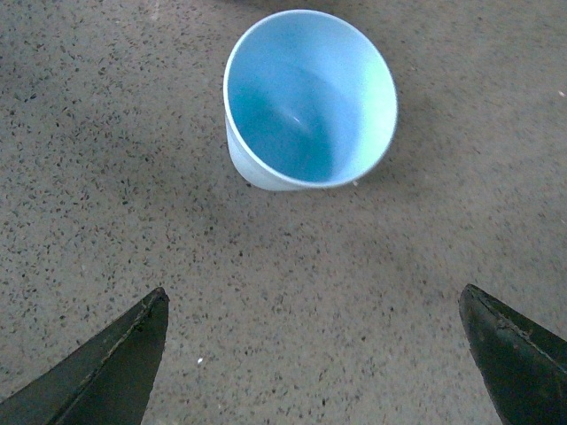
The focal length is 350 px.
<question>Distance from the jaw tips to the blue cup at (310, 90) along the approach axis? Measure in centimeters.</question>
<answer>13.1 centimeters more.</answer>
